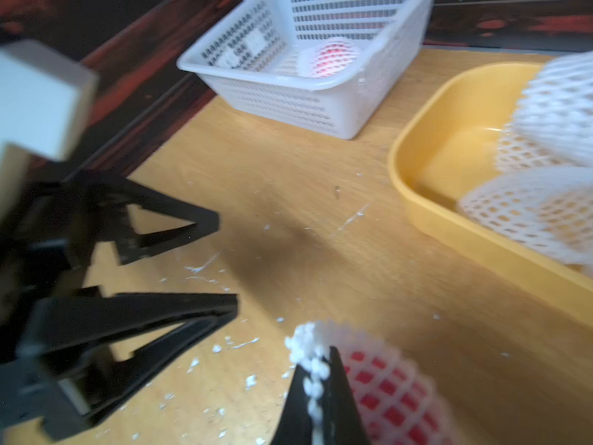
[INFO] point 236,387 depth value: 22.6 cm
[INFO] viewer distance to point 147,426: 24.0 cm
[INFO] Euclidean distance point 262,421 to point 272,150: 31.0 cm
